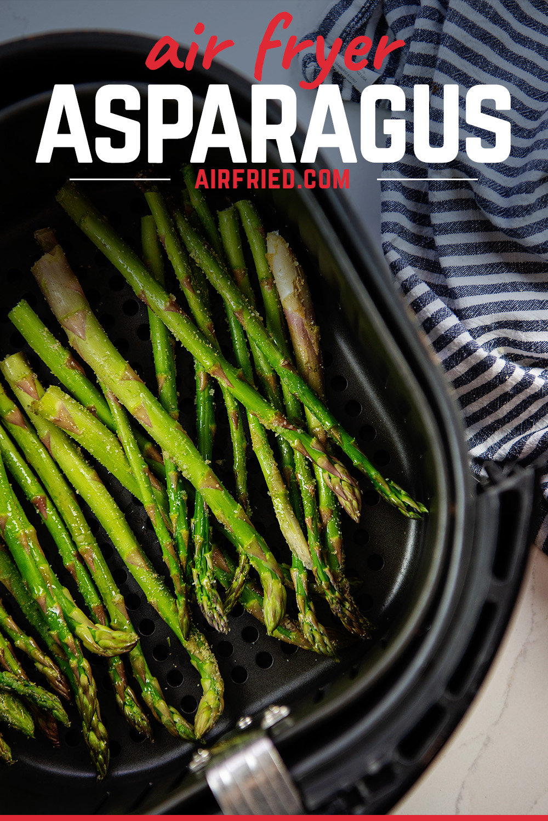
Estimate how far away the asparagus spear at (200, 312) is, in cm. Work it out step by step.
Edge pixels: (148, 186), (220, 631)
Real size ≈ 18.9 cm
Apparent size = √((220 - 148)² + (631 - 186)²) = 451 px
Focal length ≈ 1190 px
Distance = focal length · real size / apparent size = 1190 · 18.9 / 451 = 49.9 cm
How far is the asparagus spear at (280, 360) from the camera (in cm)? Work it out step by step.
Edge pixels: (181, 236), (416, 519)
Real size ≈ 15.1 cm
Apparent size = √((416 - 181)² + (519 - 236)²) = 368 px
Distance = focal length · real size / apparent size = 1190 · 15.1 / 368 = 48.8 cm
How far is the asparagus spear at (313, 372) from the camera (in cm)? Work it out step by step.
Edge pixels: (275, 230), (344, 578)
Real size ≈ 14.8 cm
Apparent size = √((344 - 275)² + (578 - 230)²) = 355 px
Distance = focal length · real size / apparent size = 1190 · 14.8 / 355 = 49.6 cm
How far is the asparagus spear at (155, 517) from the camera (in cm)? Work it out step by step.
Edge pixels: (107, 386), (189, 631)
Real size ≈ 10.7 cm
Apparent size = √((189 - 107)² + (631 - 386)²) = 258 px
Distance = focal length · real size / apparent size = 1190 · 10.7 / 258 = 49.4 cm
